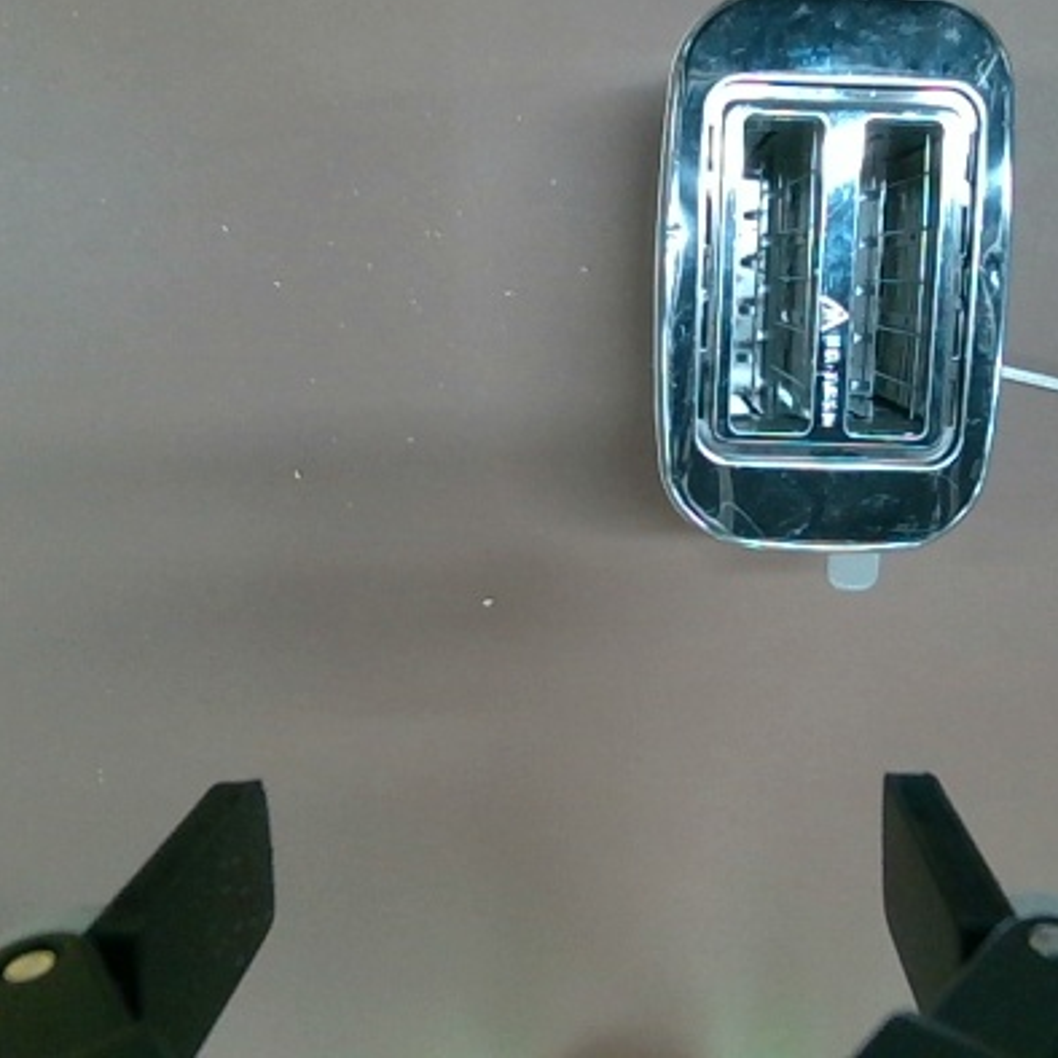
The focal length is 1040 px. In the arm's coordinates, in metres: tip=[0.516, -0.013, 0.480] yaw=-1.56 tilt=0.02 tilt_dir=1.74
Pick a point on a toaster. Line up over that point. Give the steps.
Toaster: pixel (831, 304)
Going straight down, the gripper lands at: (637, 421)
Offset right in the picture: about 0.091 m
Offset up in the picture: about 0.072 m
Picture right, in the arm's axes = (cos(yaw), sin(yaw)) = (cos(-1.56), sin(-1.56)) = (0.011, -1.000)
Picture up, in the arm's axes = (-sin(yaw), cos(yaw)) = (1.000, 0.011)
Move = offset right * picture right + offset up * picture up = 0.091 * (0.011, -1.000) + 0.072 * (1.000, 0.011) = (0.073, -0.090) m
New position = tip + move = (0.516, -0.013) + (0.073, -0.090) = (0.589, -0.103) m
Length of the move = sqrt(0.073^2 + (-0.090)^2) = 0.116 m
Lined up already (within 0.02 m)? 0.116 >= 0.02, so no
